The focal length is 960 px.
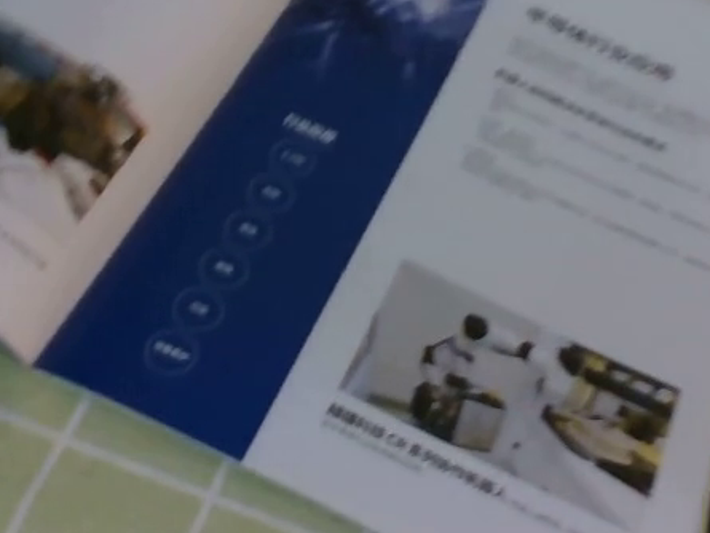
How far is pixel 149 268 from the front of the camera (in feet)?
1.08

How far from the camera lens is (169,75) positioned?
0.37 metres

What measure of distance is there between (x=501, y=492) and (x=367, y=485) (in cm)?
4.3

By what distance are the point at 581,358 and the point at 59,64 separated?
0.684 ft

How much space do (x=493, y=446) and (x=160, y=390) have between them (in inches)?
4.30

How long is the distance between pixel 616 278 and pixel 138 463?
18.0 cm

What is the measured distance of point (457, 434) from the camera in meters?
0.32

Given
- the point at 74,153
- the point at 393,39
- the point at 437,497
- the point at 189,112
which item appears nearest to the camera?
the point at 437,497

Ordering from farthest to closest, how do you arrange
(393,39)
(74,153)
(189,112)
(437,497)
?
(393,39)
(189,112)
(74,153)
(437,497)

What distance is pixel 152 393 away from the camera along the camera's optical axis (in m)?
0.31

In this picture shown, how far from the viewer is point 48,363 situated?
311 mm

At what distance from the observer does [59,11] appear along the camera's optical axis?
35.7cm

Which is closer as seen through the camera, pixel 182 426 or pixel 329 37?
pixel 182 426

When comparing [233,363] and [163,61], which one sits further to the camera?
[163,61]

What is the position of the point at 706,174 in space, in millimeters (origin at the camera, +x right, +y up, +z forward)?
(140, 37, 384)

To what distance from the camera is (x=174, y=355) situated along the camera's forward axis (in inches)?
12.46

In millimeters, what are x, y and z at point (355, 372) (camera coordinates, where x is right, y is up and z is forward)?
(0, -35, 321)

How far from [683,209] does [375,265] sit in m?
0.13

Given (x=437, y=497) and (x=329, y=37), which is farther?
(x=329, y=37)

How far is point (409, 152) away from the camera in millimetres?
369

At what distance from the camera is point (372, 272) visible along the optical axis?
0.34 metres

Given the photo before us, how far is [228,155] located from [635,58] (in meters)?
0.18

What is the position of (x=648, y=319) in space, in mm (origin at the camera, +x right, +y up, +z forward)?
(106, -19, 346)
